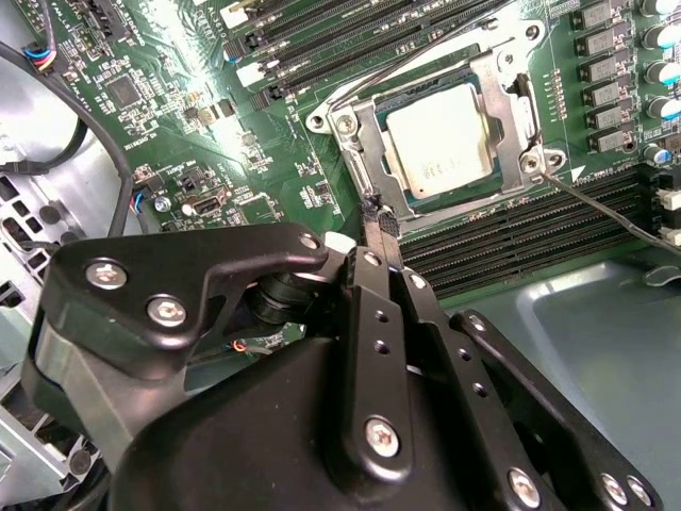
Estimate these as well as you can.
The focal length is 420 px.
- Estimate, in the real 3D scene, the distance from point (111, 181) to the cpu cover near (509, 96). Use cm.
= 19.6
- What distance separates the cpu cover near (509, 96) from the camera? Use cm.
= 16.3
- Let me know the depth of point (89, 360). Use cm.
= 6.8
- Depth estimate for point (284, 394), please. Use cm.
= 7.3
- Depth to point (73, 319), please. Use cm.
= 6.7
- Estimate depth: point (273, 450). Use cm.
= 6.3
